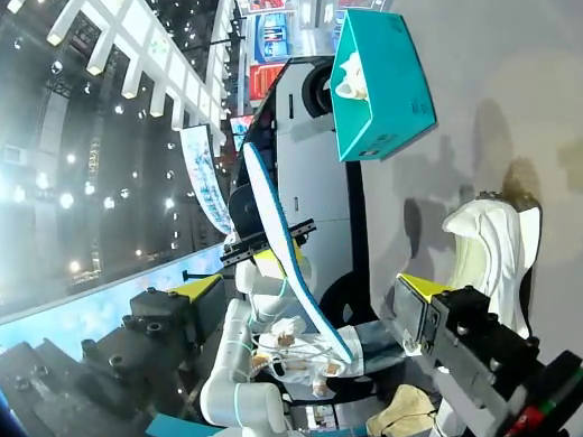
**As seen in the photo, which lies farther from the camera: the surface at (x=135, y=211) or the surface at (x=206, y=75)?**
the surface at (x=206, y=75)

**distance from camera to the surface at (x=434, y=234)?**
0.44 m

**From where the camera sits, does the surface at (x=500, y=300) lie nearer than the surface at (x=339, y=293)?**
yep

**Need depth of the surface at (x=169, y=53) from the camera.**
5.28 m

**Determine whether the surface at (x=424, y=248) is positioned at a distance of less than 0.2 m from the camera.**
nope

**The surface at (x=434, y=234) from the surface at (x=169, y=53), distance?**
8.08 m

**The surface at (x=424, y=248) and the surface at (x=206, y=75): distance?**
8.27 m

